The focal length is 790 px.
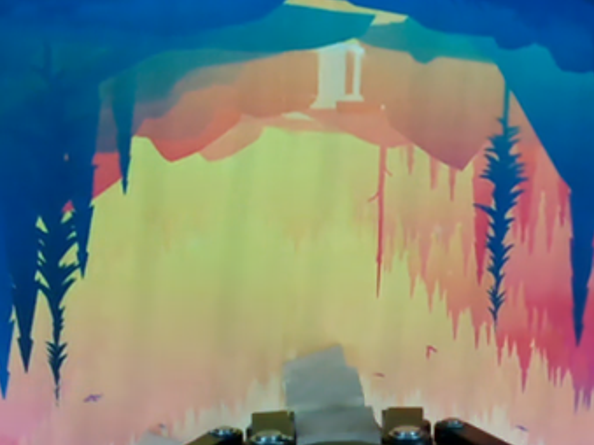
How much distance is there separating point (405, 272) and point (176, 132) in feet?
0.419

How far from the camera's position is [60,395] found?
0.384m

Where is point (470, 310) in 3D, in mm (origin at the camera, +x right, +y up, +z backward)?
(85, -43, -384)

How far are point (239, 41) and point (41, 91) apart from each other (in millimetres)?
93

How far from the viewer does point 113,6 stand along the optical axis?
1.193 feet

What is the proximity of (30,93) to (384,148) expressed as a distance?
164 millimetres

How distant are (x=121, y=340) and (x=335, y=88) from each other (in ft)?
0.514

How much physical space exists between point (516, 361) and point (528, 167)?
9.6cm

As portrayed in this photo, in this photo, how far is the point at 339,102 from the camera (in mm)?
371

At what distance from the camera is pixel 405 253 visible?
0.380m

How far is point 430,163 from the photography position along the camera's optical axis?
1.231 feet

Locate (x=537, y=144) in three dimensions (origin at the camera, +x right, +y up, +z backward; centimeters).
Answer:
(11.5, 3.8, -37.5)

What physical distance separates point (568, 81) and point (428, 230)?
0.319 feet

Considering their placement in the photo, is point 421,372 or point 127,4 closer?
point 127,4

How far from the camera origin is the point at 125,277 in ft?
1.242

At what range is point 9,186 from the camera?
0.373 meters

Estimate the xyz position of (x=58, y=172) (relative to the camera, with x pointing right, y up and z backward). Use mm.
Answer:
(-109, 23, -372)

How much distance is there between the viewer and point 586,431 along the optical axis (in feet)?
1.286

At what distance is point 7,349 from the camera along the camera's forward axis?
381 mm
